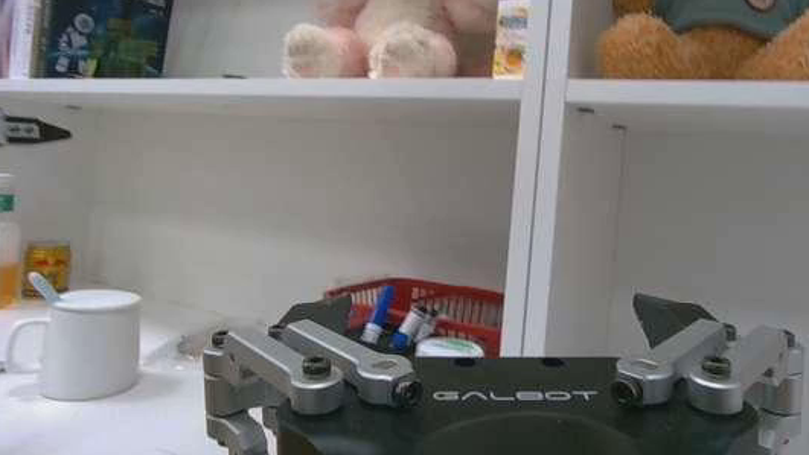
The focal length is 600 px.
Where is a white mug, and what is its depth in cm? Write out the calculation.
Location: (90, 341)
Opposite edges: (74, 291), (74, 400)
Apparent span = 400 - 291 = 109 px
True span ≈ 11.1 cm
Depth = focal length * true span / apparent span = 600 * 11.1 / 109 = 61.1 cm
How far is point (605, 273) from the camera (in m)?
0.66
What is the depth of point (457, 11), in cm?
66.9
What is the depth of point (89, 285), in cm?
109.7
